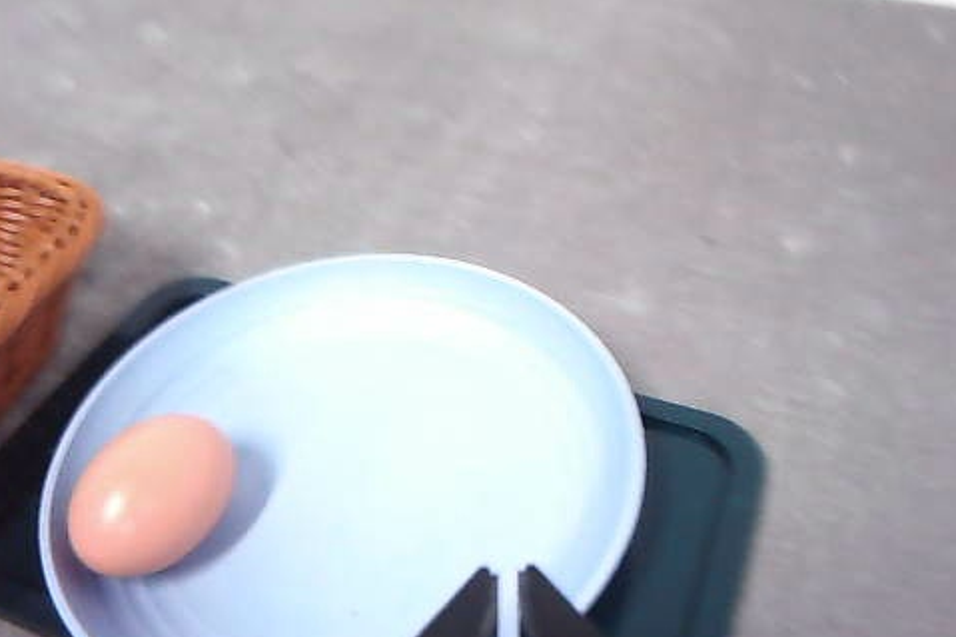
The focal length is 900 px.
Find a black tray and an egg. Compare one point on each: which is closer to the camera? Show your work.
Black tray: pixel (697, 500), depth ≈ 32.4 cm
Egg: pixel (150, 492), depth ≈ 28.0 cm
Comparison: 28.0 < 32.4
Closer: egg
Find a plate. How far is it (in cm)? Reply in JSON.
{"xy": [346, 480], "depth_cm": 32.5}
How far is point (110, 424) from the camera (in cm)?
32.5
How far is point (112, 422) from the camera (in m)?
0.325
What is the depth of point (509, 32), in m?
0.568
